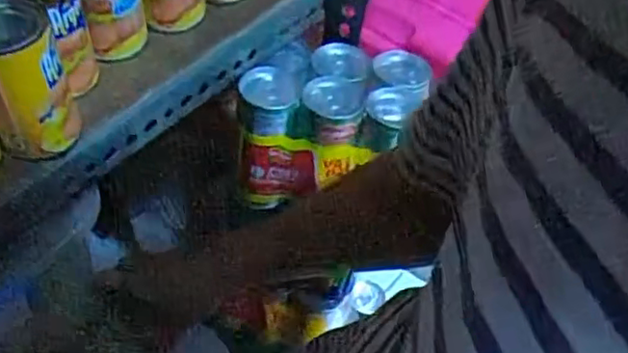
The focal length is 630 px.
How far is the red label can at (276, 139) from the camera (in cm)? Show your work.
Endpoints: (266, 65), (273, 210)
True span ≈ 12.8 cm
Span in pixels = √((273 - 266)² + (210 - 65)²) = 145 px
Depth = focal length · true span / span in pixels = 630 · 12.8 / 145 = 55.6 cm
